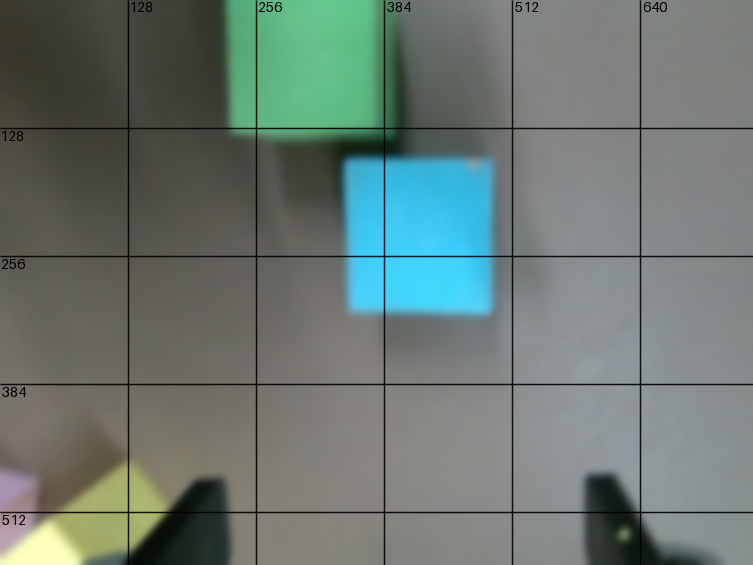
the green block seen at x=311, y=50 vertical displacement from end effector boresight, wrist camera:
up: 13 cm
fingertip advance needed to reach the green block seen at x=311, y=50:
9 cm
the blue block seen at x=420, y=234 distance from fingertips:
10 cm
